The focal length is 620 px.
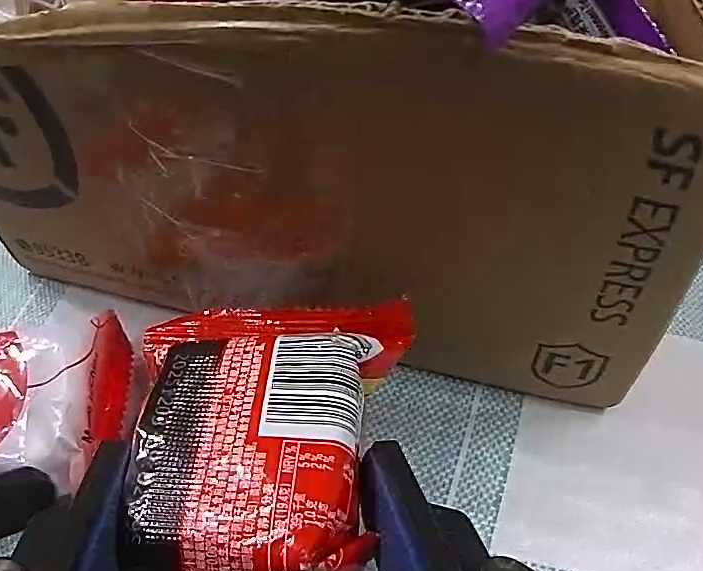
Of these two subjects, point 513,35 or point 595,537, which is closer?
point 513,35

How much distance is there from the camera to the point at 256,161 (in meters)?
0.127

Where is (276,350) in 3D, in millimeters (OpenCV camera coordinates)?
(-15, 13, 126)

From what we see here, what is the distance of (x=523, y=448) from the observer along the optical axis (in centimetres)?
15.5

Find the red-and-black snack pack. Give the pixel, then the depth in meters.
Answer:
(250, 477), 0.103 meters

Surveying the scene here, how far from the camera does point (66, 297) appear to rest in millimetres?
203

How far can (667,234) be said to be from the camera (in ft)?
0.352

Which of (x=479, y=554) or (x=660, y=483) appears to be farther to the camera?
(x=660, y=483)

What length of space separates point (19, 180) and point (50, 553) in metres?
0.125

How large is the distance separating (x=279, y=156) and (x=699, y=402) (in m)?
0.137

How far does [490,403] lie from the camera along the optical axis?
164mm

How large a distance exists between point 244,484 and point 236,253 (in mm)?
70

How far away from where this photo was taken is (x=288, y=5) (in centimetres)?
9.7

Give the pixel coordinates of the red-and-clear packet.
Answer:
(20, 407)

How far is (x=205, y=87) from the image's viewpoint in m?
0.114

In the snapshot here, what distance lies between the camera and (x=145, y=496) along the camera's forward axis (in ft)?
0.328

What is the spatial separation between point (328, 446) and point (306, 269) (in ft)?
0.182

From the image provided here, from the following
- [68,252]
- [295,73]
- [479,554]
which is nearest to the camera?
[479,554]

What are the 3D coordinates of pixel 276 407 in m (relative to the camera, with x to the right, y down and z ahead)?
(-0.014, 0.023, 0.114)

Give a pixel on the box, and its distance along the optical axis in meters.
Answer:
(370, 177), 0.121 meters
